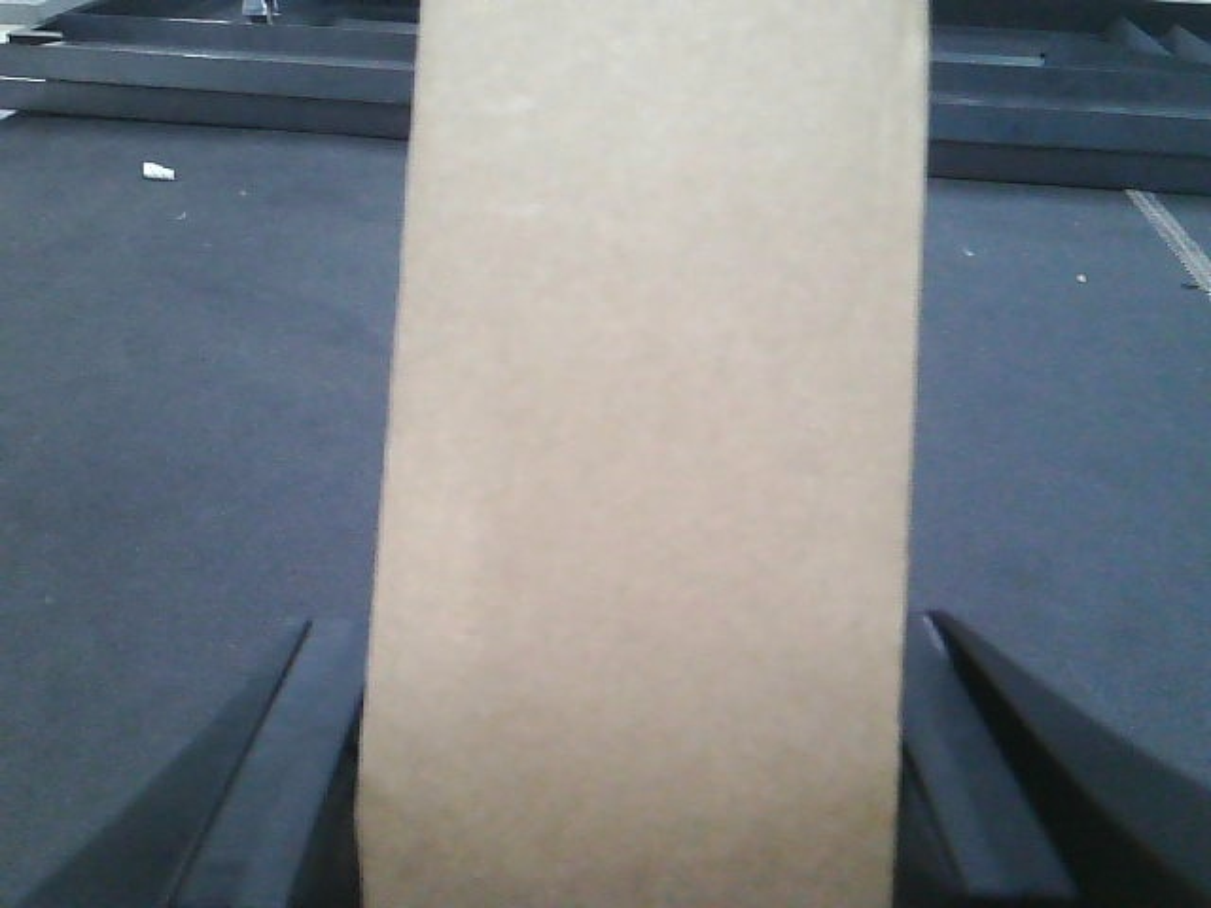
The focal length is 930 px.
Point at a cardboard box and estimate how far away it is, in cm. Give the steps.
Pixel: (653, 379)
Endpoints: (386, 442), (910, 466)
Size in the image = sqrt((910 - 386)^2 + (466 - 442)^2) = 525 px
Real size: about 4.8 cm
Distance = focal length * real size / size in the image = 930 * 4.8 / 525 = 8.5 cm
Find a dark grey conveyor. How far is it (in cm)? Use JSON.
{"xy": [192, 379], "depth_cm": 68.4}
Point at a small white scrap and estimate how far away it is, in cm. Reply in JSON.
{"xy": [161, 171], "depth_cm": 100.1}
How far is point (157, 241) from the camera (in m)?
0.868
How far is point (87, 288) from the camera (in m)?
0.793
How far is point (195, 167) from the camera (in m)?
1.012
